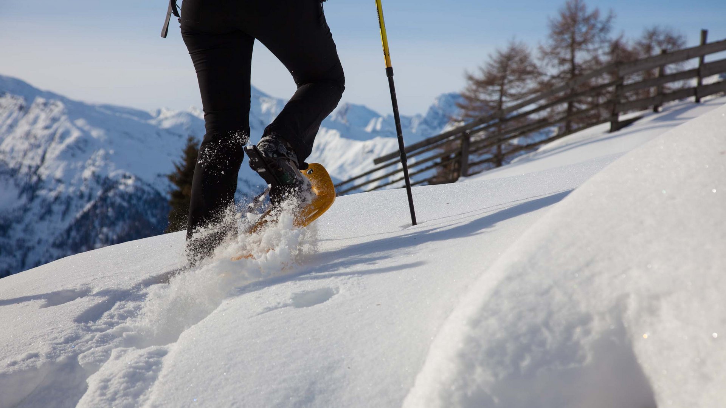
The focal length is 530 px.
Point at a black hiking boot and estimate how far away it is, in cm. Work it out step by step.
Pixel: (279, 169)
Opposite edges: (260, 140), (303, 204)
Apparent size = sqrt((303 - 260)**2 + (204 - 140)**2) = 77 px
Real size ~ 23.1 cm
Depth = focal length * real size / apparent size = 530 * 23.1 / 77 = 159.0 cm
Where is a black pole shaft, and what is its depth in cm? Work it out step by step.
Pixel: (400, 139)
Opposite edges: (388, 67), (414, 223)
Apparent size = sqrt((414 - 388)**2 + (223 - 67)**2) = 158 px
Real size ~ 63.7 cm
Depth = focal length * real size / apparent size = 530 * 63.7 / 158 = 213.7 cm
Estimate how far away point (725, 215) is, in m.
0.834
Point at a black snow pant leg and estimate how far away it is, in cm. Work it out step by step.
Pixel: (221, 132)
Opposite edges: (208, 254), (226, 34)
Apparent size = sqrt((226 - 208)**2 + (254 - 34)**2) = 221 px
Real size ~ 67.2 cm
Depth = focal length * real size / apparent size = 530 * 67.2 / 221 = 161.2 cm
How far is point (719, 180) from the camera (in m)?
0.873
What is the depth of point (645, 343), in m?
0.800
